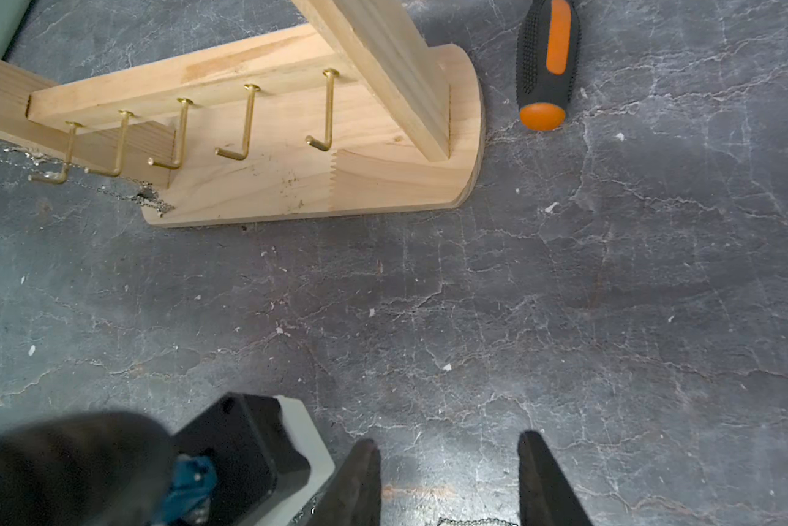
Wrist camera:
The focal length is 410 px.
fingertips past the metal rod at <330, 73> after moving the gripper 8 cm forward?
No

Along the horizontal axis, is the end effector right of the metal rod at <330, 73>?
Yes

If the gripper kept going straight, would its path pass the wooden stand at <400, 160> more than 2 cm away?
Yes

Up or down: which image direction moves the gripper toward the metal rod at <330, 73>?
Up

